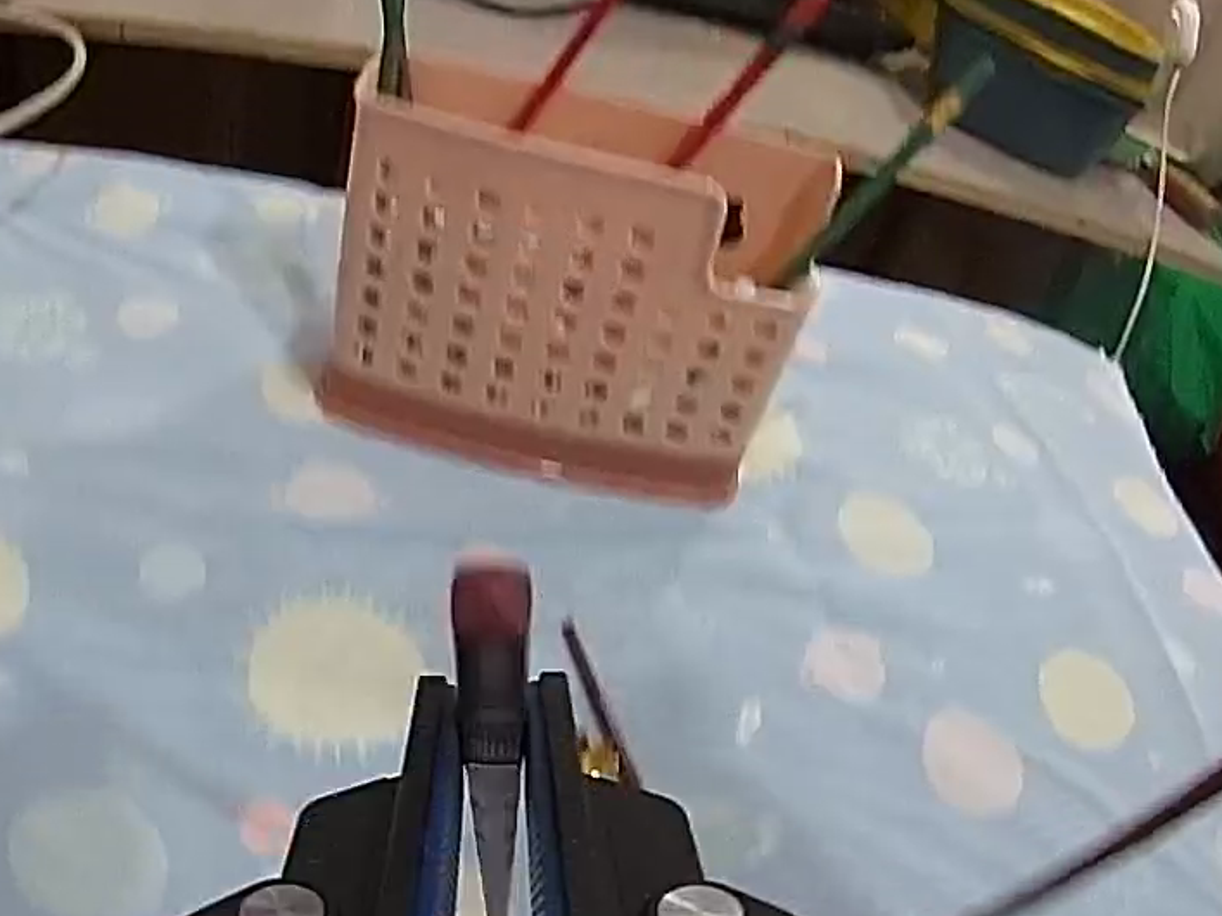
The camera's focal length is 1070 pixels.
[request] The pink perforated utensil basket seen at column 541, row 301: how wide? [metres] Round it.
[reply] approx. 0.18 metres
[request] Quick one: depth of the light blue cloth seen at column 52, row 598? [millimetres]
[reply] approx. 353 millimetres
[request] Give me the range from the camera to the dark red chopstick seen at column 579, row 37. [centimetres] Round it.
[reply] approx. 40 centimetres
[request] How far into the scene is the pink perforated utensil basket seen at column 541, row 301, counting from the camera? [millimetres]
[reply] approx. 401 millimetres
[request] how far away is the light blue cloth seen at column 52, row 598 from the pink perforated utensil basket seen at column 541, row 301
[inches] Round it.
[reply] approx. 8 inches
